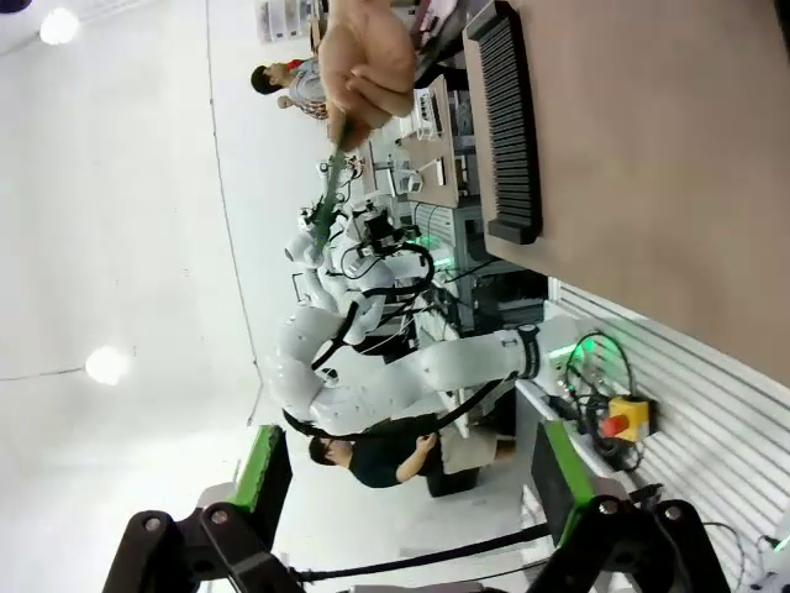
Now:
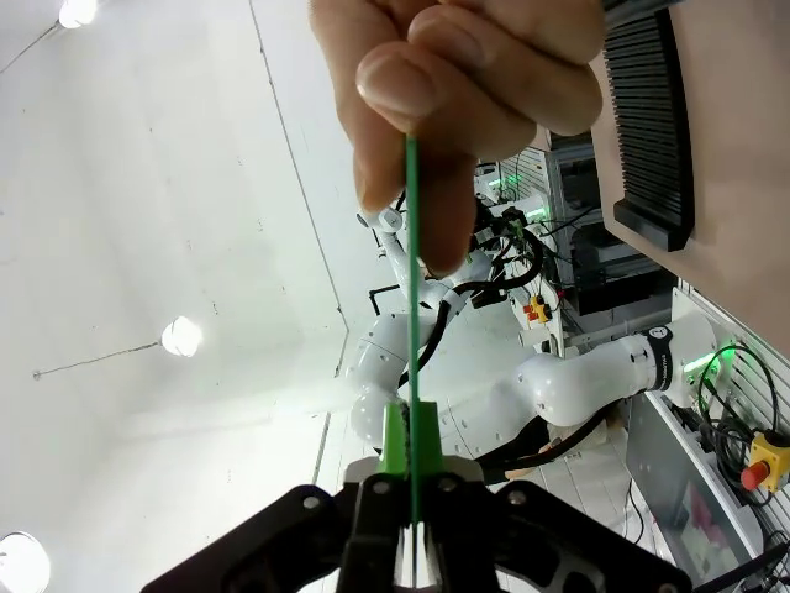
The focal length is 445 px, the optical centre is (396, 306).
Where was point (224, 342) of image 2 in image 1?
[140, 385]
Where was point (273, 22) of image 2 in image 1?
[226, 77]
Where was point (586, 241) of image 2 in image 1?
[489, 297]
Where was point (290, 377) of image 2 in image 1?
[204, 424]
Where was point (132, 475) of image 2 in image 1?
[44, 502]
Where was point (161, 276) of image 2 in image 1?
[86, 310]
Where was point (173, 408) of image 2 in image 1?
[87, 443]
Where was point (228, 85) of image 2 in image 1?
[175, 132]
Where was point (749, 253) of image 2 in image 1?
[576, 233]
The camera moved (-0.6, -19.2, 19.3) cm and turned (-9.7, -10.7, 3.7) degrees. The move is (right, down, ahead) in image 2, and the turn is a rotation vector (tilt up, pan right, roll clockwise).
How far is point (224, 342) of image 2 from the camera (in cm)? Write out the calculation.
In image 1: (140, 385)
Lens distortion: too large to triangulate
Estimated depth ≈ 579.5 cm
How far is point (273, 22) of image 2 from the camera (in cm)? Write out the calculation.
In image 1: (226, 77)
Lens distortion: too large to triangulate
Estimated depth ≈ 424.4 cm
